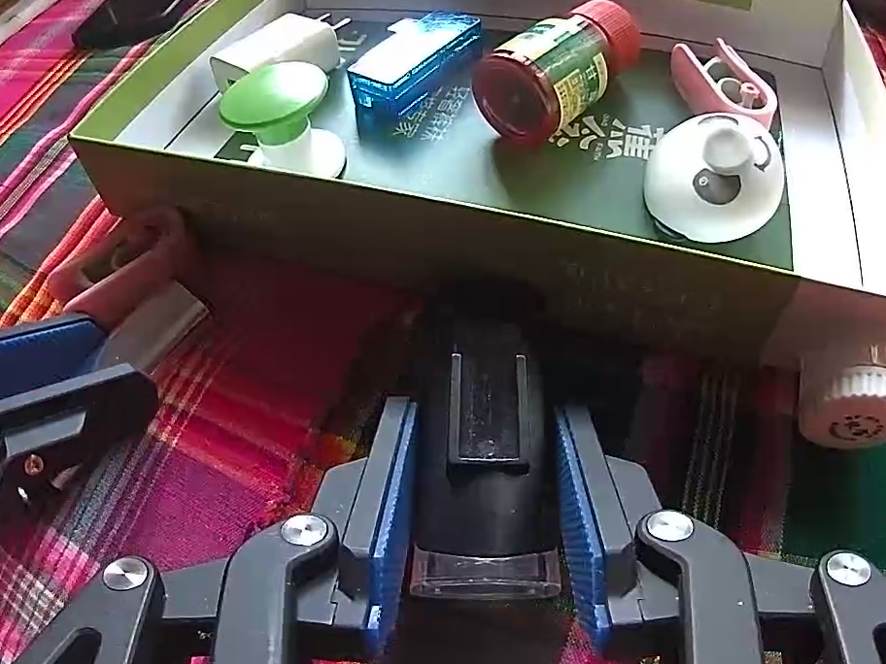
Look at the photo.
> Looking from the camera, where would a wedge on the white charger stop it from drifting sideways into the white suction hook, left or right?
Right.
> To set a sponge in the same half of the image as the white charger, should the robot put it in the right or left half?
Left.
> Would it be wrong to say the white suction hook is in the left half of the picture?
Yes.
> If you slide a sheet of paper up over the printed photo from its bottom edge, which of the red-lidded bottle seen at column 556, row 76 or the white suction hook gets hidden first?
The white suction hook.
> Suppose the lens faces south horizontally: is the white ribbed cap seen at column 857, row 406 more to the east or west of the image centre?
West.
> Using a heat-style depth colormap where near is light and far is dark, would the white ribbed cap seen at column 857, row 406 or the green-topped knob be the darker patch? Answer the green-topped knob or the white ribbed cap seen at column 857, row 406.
The green-topped knob.
